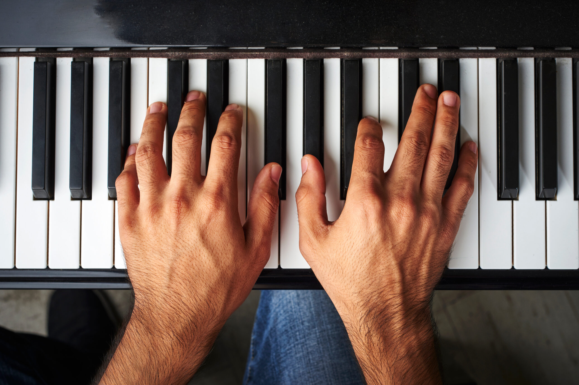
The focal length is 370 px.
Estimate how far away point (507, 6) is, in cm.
24.7
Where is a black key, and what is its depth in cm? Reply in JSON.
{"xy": [43, 128], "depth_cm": 25.8}
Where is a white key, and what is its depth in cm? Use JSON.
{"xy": [24, 193], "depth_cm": 26.4}
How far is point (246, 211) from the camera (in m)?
0.263
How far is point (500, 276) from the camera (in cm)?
26.5
